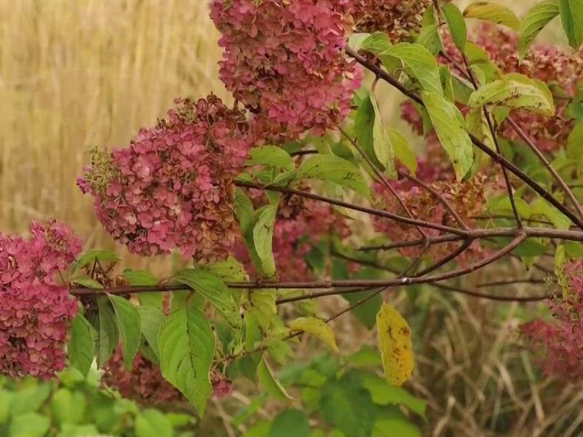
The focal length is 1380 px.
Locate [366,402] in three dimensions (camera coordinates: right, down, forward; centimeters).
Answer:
(10, 25, 191)

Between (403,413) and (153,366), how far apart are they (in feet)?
2.08

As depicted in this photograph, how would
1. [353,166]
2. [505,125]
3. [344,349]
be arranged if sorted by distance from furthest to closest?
1. [344,349]
2. [505,125]
3. [353,166]

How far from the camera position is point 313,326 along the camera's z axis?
1.34 meters

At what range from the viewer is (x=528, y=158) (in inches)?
67.4

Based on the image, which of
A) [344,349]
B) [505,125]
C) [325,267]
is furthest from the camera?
[344,349]

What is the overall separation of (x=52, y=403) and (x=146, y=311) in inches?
48.1

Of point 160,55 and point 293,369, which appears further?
point 160,55

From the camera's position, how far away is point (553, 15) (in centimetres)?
126

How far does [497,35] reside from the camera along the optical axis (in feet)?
5.59

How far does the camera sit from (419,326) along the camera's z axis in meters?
2.69

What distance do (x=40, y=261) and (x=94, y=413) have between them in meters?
1.31

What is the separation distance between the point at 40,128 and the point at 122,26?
30 centimetres

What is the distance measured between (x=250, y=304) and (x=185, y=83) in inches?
72.3

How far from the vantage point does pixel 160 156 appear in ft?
3.90

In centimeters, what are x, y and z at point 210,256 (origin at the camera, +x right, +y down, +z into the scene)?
(-7, 3, 123)

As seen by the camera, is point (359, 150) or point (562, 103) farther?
point (562, 103)

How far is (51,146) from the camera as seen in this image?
315 cm

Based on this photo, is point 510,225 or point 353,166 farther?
point 510,225

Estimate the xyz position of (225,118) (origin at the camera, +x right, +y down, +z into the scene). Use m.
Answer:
(-0.06, -0.09, 1.22)

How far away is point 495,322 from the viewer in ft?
9.29

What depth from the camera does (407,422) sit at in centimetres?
196

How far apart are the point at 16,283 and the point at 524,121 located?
72 cm
